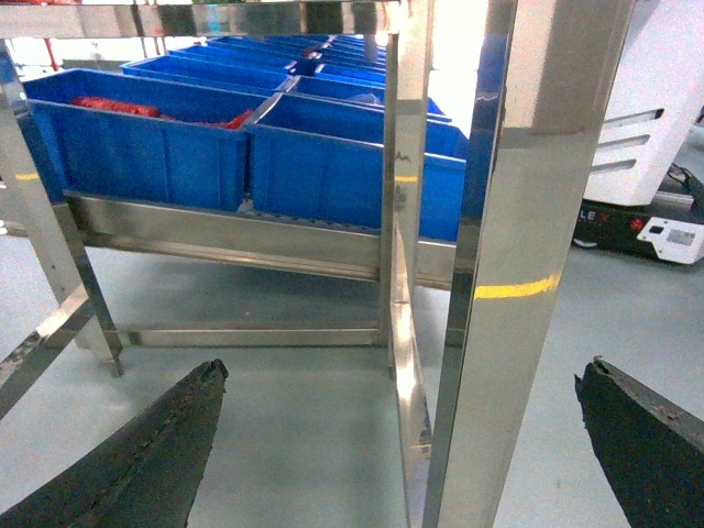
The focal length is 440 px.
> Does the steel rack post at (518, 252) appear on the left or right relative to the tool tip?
right
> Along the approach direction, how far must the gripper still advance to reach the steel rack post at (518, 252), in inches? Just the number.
3
